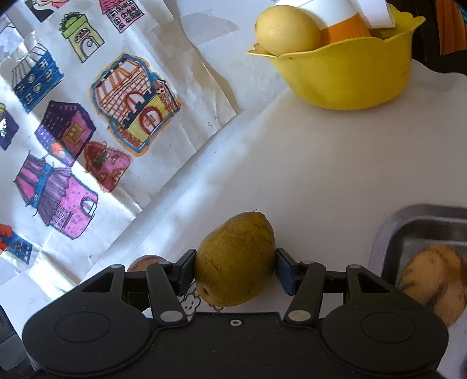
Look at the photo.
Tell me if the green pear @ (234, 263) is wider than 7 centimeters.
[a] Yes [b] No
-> b
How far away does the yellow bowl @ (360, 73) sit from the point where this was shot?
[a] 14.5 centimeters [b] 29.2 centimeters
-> a
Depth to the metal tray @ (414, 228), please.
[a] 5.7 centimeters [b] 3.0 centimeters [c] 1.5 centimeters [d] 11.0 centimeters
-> d
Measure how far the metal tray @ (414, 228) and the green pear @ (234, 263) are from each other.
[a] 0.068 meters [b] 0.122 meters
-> b
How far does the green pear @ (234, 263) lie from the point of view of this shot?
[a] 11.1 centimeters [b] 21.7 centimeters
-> a
